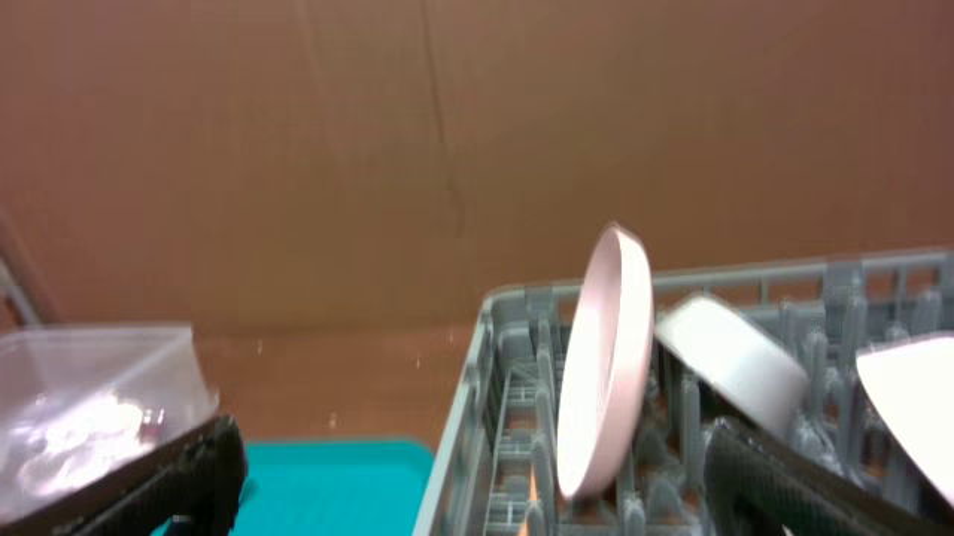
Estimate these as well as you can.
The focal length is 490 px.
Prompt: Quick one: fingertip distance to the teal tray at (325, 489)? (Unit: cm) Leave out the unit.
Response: 38.9

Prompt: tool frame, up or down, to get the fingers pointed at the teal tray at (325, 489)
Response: down

